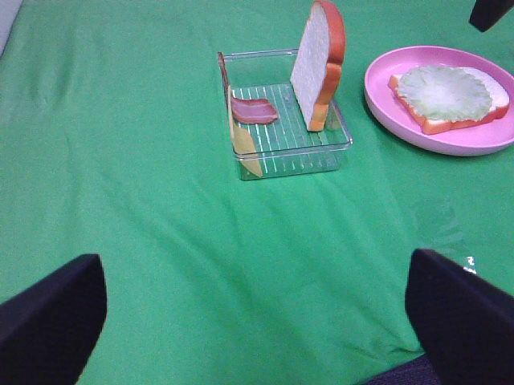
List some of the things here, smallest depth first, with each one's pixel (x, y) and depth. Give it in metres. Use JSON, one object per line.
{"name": "bread slice", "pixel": [316, 75], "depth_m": 0.472}
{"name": "tan food slice", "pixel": [242, 142], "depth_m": 0.493}
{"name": "pink plate", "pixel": [497, 135], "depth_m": 0.503}
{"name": "bread slice", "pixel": [499, 107], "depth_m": 0.509}
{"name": "lettuce slice", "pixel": [433, 92], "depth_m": 0.519}

